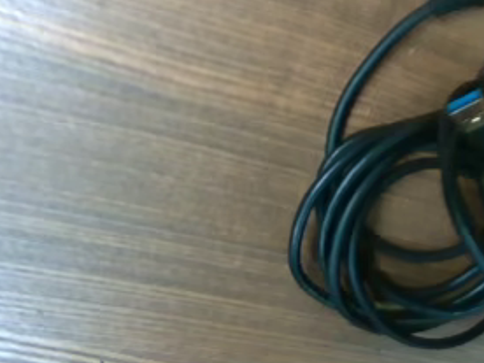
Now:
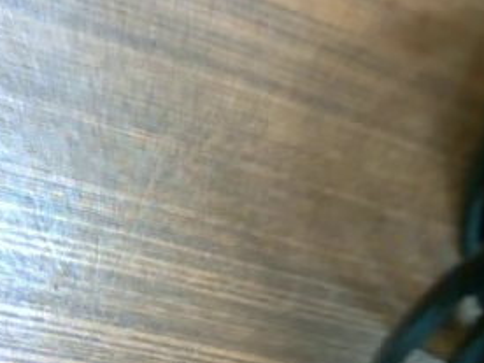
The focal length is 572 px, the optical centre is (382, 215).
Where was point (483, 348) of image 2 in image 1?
[334, 263]
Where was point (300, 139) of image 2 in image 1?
[234, 173]
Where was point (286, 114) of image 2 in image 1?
[226, 161]
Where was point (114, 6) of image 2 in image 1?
[143, 118]
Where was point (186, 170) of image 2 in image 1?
[179, 194]
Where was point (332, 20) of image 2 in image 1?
[244, 115]
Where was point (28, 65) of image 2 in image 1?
[103, 149]
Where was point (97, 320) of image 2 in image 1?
[134, 281]
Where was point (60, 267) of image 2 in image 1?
[115, 252]
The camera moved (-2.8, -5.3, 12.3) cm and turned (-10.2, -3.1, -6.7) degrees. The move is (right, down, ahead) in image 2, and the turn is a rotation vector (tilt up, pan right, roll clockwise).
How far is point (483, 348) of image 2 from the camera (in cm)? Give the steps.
Same point in image 1: (334, 263)
Lens distortion: small
With the camera's turn undone = (334, 263) rotated by (10.2, 3.1, 6.7) degrees = (366, 157)
Shift in y = 157 - 348 = -191 px
Pixels from centre = 157 - 215 = -58 px
Depth = (focal length * move down - pixels from centre * move ahead) / shift = (572 * (-5.3) - (-58) * 12.3) / (-191) = (-3031.6 - (-713.4)) / (-191) = -2318.2 / (-191) = 12.1 cm
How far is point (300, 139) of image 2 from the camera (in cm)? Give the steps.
Same point in image 1: (234, 173)
Lens distortion: small
With the camera's turn undone = (234, 173) rotated by (10.2, 3.1, 6.7) degrees = (274, 54)
Shift in y = 54 - 139 = -85 px
Pixels from centre = 54 - 215 = -161 px
Depth = (focal length * move down - pixels from centre * move ahead) / shift = (572 * (-5.3) - (-161) * 12.3) / (-85) = (-3031.6 - (-1980.3)) / (-85) = -1051.3 / (-85) = 12.4 cm
